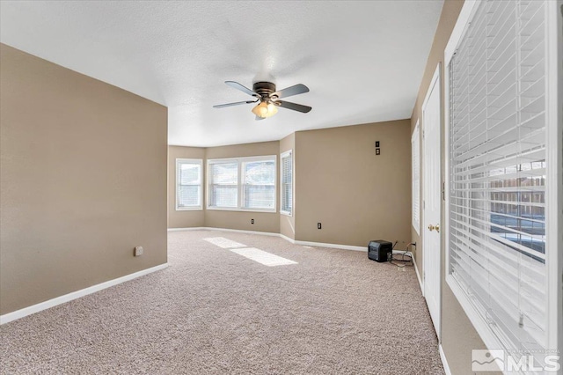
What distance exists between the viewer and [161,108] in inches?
161

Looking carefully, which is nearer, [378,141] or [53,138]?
[53,138]

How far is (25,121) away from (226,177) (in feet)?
17.1

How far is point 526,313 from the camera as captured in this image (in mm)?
804

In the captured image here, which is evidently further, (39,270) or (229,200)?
(229,200)

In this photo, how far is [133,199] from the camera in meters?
3.67

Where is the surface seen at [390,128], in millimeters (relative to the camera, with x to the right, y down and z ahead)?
(2008, -1081, 4965)

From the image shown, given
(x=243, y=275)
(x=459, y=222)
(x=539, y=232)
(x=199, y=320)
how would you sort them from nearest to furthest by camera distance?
1. (x=539, y=232)
2. (x=459, y=222)
3. (x=199, y=320)
4. (x=243, y=275)

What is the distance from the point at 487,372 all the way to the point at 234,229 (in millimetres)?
6796

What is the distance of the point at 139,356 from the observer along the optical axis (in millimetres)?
1924

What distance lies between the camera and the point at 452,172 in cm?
164

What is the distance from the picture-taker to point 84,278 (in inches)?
121

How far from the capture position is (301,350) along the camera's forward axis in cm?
199

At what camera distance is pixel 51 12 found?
77.5 inches

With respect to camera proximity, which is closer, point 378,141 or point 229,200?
point 378,141

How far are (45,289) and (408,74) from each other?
445cm

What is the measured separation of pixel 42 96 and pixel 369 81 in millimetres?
3487

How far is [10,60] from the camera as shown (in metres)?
2.47

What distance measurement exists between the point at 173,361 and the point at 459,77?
255 centimetres

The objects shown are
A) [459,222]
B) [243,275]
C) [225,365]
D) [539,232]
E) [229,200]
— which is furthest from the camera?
[229,200]

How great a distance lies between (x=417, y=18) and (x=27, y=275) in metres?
4.10

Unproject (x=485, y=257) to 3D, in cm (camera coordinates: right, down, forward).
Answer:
(86, 30, 114)

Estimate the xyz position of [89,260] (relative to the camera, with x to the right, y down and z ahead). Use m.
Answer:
(-2.24, 0.84, 3.13)
